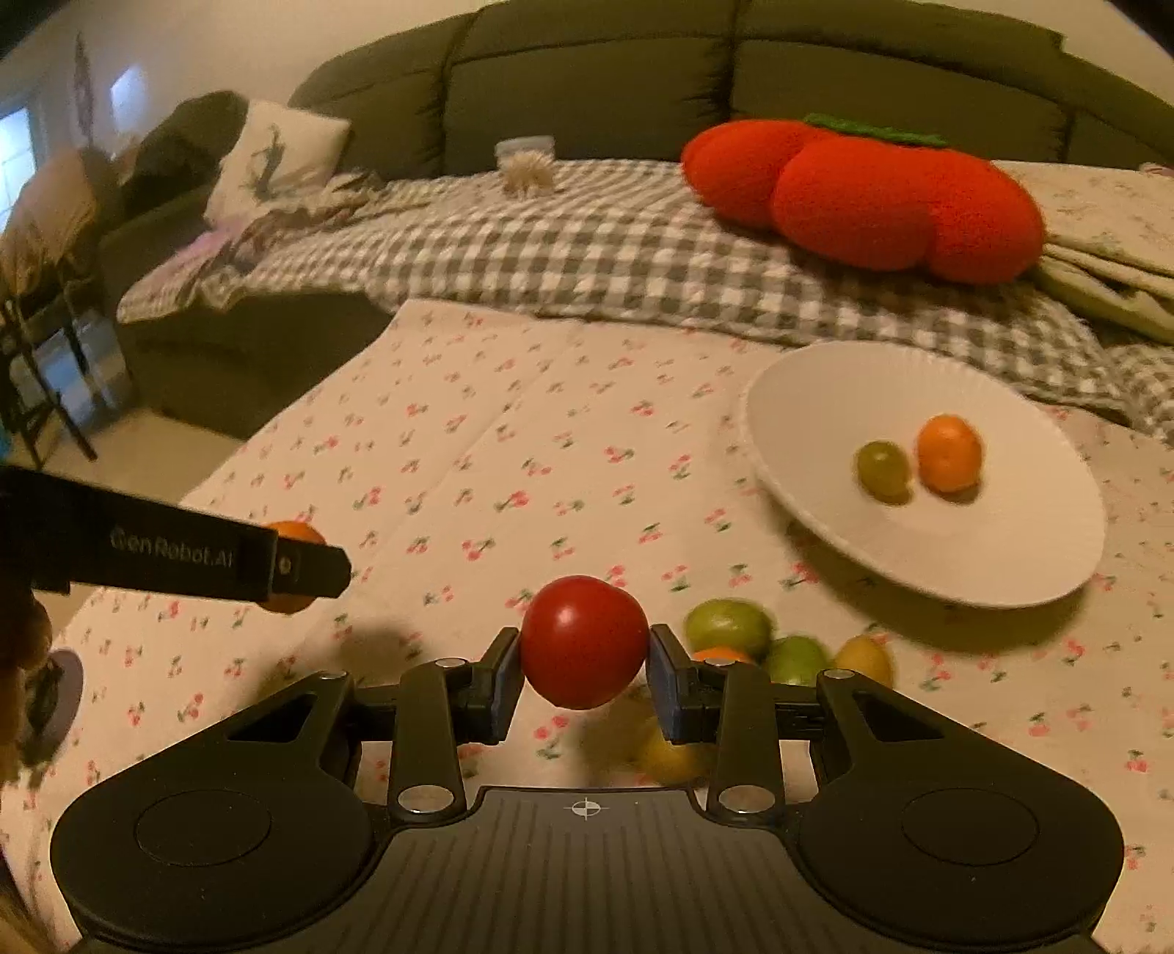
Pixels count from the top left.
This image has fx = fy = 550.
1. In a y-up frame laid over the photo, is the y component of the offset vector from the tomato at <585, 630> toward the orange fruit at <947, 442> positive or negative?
positive
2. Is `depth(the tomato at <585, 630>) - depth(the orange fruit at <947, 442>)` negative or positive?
negative
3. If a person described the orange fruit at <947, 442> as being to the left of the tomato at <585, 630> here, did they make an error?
yes
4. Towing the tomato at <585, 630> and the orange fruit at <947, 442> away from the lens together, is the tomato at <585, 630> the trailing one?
yes
